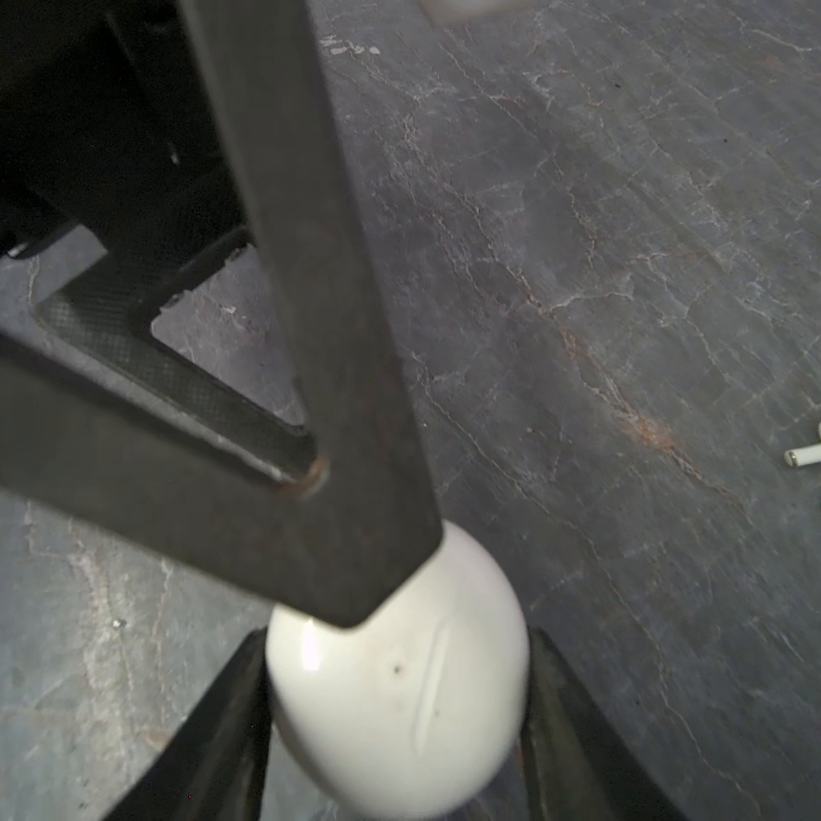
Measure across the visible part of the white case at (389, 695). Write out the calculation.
Actual size: about 4.6 cm
Edge pixels: (287, 746), (527, 628)
Apparent size = sqrt((527 - 287)^2 + (746 - 628)^2) = 267 px
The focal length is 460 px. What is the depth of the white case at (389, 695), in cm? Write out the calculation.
Depth = focal length * actual size / apparent size = 460 * 4.6 / 267 = 7.9 cm
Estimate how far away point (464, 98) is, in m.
0.262
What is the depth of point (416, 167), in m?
0.235
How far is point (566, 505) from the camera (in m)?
0.163
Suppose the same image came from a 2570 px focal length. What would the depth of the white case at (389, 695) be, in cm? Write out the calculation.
Depth = focal length * actual size / apparent size = 2570 * 4.6 / 267 = 44.3 cm
